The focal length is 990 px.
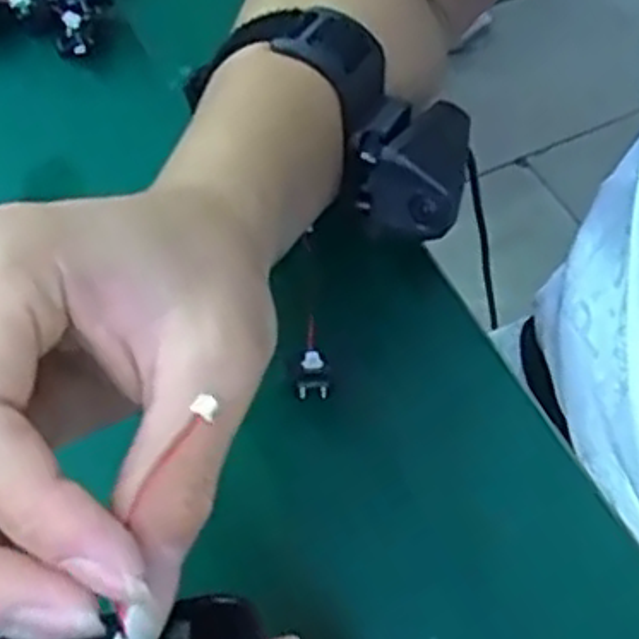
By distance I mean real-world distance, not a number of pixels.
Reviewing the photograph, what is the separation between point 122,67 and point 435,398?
20.8cm

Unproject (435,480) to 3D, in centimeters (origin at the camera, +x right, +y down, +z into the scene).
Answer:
(4.0, 5.6, 34.0)

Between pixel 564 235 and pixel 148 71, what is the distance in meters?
1.091

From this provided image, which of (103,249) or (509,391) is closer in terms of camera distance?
(103,249)

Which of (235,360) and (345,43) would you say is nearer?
(235,360)

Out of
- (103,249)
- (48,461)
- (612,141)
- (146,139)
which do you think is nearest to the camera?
(48,461)

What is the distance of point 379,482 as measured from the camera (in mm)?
333

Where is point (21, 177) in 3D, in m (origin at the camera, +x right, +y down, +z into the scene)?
(-0.118, -0.056, 0.396)

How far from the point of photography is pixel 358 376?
1.133 ft

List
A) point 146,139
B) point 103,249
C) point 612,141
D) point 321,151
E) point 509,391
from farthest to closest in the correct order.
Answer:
point 612,141 → point 146,139 → point 509,391 → point 321,151 → point 103,249

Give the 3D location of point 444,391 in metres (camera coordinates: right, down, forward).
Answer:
(0.045, 0.026, 0.355)

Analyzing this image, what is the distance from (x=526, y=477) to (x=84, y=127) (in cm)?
22.7

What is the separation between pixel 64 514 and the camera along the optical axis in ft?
0.588

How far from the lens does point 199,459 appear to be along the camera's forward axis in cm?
20.6

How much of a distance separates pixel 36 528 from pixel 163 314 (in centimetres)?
5.7

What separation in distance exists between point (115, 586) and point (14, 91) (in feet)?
0.977

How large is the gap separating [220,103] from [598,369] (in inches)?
8.02

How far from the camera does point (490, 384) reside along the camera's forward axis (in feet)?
1.184

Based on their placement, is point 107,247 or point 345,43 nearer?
point 107,247

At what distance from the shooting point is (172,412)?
20.6cm

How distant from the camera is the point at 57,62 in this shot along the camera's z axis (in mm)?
436

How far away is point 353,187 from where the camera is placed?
0.350 metres

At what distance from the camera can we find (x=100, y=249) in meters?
0.214
